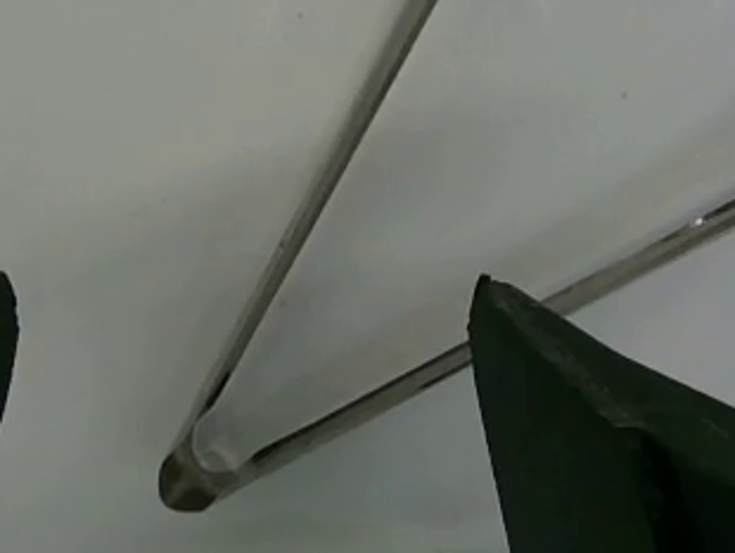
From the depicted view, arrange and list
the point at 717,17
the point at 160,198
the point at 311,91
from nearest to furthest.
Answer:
the point at 717,17 < the point at 311,91 < the point at 160,198

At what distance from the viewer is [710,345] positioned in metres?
0.253

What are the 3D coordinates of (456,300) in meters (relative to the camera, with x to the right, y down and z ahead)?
(0.025, 0.006, 0.270)

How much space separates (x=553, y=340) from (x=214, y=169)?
0.184m

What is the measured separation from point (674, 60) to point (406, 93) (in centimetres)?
7.0

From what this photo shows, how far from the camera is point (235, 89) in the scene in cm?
27.3

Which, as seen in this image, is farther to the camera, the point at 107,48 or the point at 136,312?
the point at 136,312

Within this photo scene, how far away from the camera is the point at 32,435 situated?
0.331 metres

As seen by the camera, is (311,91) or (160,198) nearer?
(311,91)

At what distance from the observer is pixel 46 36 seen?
0.288 meters

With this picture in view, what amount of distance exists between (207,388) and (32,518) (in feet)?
0.317

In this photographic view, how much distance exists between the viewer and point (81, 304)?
310 mm

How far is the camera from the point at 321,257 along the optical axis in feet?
0.916

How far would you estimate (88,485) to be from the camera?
0.328 metres

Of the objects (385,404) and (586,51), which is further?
(385,404)

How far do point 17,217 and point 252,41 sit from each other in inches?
4.22

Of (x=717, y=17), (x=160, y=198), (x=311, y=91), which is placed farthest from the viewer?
(x=160, y=198)

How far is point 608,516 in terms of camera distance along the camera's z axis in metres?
0.093

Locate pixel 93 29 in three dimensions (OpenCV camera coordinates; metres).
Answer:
(-0.087, -0.078, 0.282)

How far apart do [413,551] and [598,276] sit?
104mm

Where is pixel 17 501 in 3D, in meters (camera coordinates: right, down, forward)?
(-0.129, 0.083, 0.340)

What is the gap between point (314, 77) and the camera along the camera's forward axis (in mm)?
265

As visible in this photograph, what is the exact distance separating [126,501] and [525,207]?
173 mm
